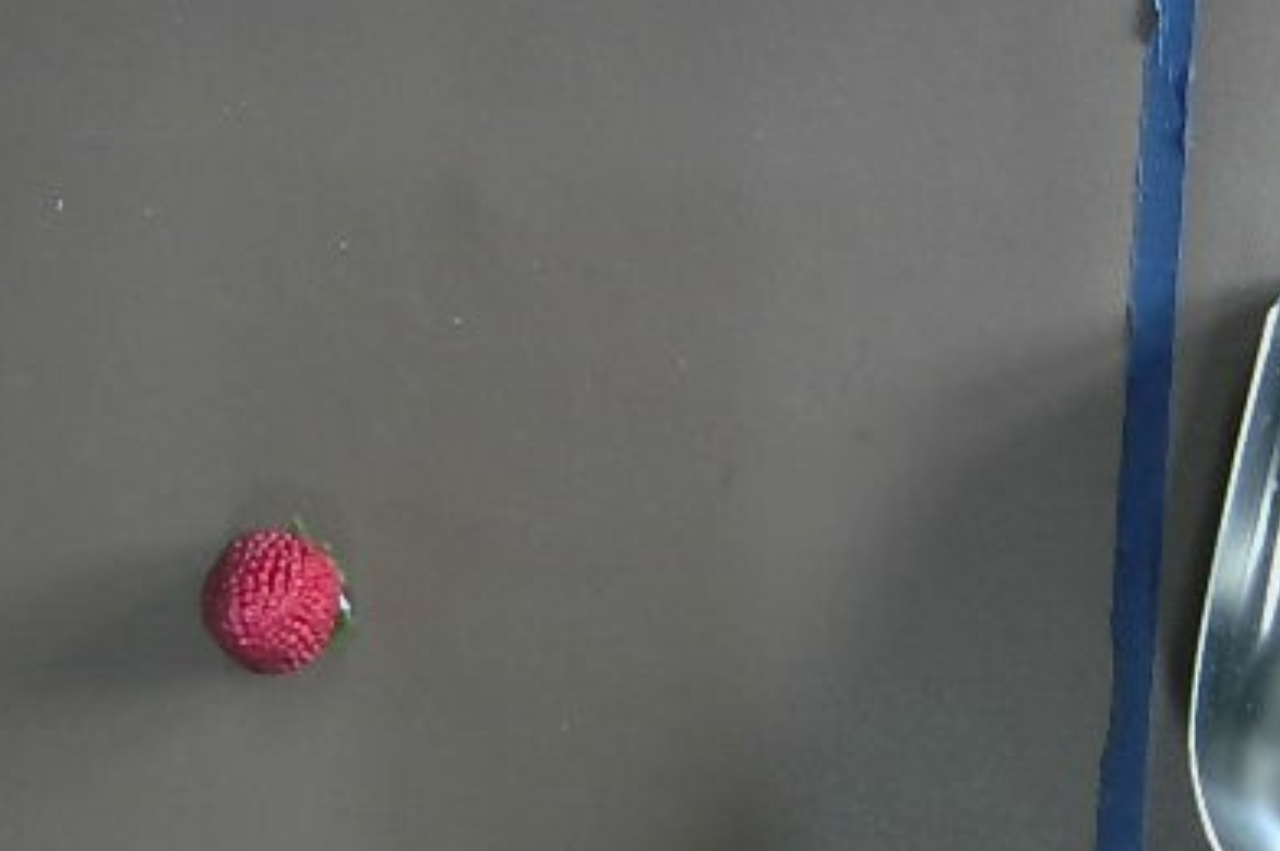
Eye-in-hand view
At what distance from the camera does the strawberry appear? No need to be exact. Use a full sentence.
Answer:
The camera's distance to the strawberry comes out to 33 centimeters.
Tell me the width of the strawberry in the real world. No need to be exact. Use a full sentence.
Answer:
The true width of the strawberry is 3 centimeters.
